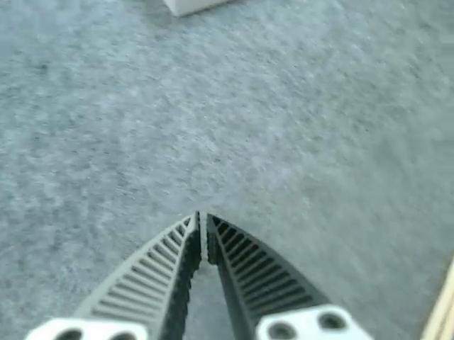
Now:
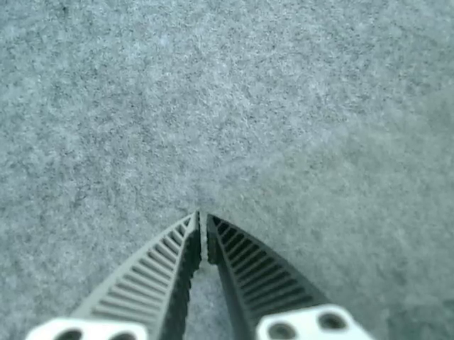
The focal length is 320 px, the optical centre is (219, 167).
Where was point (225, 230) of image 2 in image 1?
on the gripper
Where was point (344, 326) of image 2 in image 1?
on the gripper
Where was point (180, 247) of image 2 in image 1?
on the gripper
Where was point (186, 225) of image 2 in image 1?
on the gripper
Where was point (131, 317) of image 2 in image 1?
on the gripper
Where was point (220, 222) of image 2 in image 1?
on the gripper
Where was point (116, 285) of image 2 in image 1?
on the gripper
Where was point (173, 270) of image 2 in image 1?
on the gripper
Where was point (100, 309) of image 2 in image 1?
on the gripper
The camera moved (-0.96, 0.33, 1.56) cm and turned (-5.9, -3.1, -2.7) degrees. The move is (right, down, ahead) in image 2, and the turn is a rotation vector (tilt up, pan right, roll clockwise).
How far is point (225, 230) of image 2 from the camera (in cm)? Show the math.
In image 1: it moves with the camera, so can't triangulate
Estimated depth: about 11.6 cm
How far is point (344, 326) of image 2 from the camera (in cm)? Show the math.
In image 1: it moves with the camera, so can't triangulate
Estimated depth: about 7.2 cm
